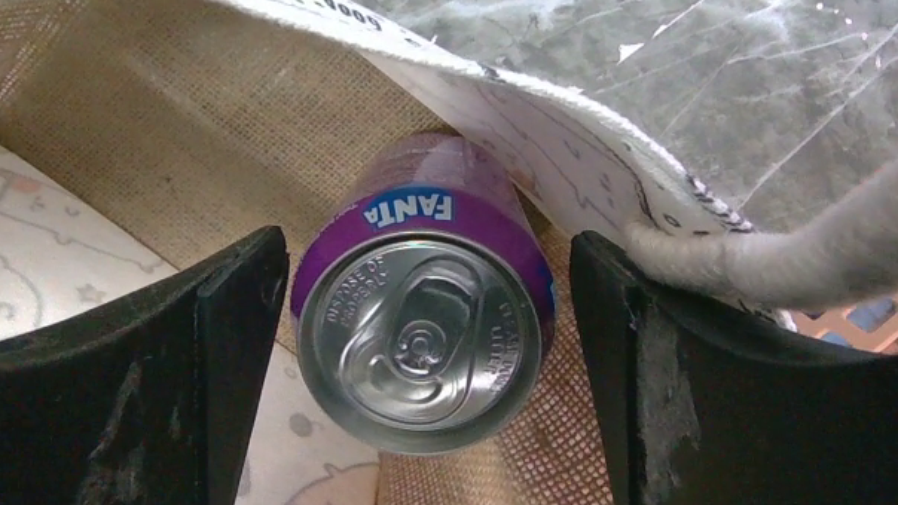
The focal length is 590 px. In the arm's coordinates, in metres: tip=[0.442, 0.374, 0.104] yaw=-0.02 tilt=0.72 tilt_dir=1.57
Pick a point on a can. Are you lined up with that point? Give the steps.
Can: pixel (425, 297)
Where the gripper would land if lowered straight down: (439, 234)
Offset right in the picture: about -0.002 m
Offset up in the picture: about -0.007 m
Picture right, in the arm's axes = (cos(yaw), sin(yaw)) = (cos(-0.02), sin(-0.02)) = (1.000, -0.020)
Picture up, in the arm's axes = (-sin(yaw), cos(yaw)) = (0.020, 1.000)
Move = offset right * picture right + offset up * picture up = -0.002 * (1.000, -0.020) + (-0.007) * (0.020, 1.000) = (-0.002, -0.007) m
Goal = tip + move = (0.442, 0.374) + (-0.002, -0.007) = (0.440, 0.367) m
Distance to move = sqrt((-0.002)^2 + (-0.007)^2) = 0.007 m
Lined up (within 0.02 m)? 0.007 < 0.02, so yes
